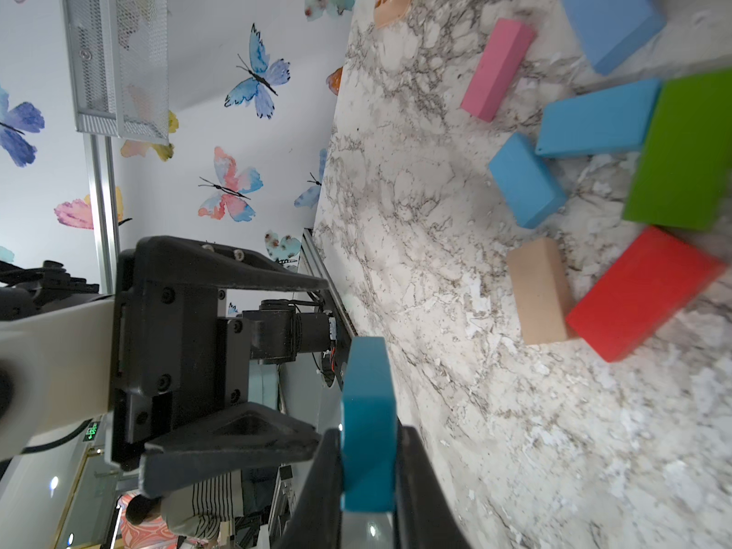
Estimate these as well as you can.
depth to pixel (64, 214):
23.0 inches
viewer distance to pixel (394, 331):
14.7 inches
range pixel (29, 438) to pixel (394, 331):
12.1 inches
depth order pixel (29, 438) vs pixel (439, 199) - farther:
Pixel (439, 199)
